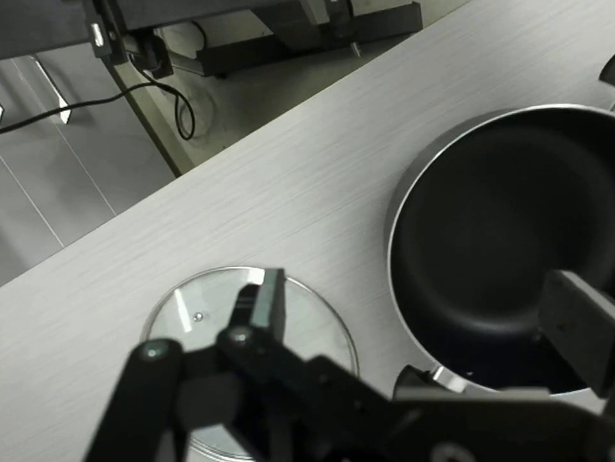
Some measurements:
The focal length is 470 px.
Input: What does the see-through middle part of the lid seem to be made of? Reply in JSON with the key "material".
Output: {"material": "glass"}
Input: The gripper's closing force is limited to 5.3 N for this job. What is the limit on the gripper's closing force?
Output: The closing force is limited to 5.3 N.
Input: depth from camera for the lid seen at <314, 314>
In cm, please.
Output: About 52.2 cm from the camera.
Input: Please give distance of the lid seen at <314, 314> from the pot seen at <489, 212>. In cm, please.
Output: About 21.4 cm.
Input: What's the camera's distance to the pot seen at <489, 212> (cm)?
Output: I'd say 47.0 cm.
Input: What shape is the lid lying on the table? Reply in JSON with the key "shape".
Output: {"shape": "round"}
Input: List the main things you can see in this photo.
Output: Pot, clear lid, pale tabletop, black cable, gripper
Input: Depth estimate for pixel <84, 352>, please. In cm, please.
Output: Maybe 57.3 cm.
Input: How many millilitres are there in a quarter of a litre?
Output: 250 millilitres
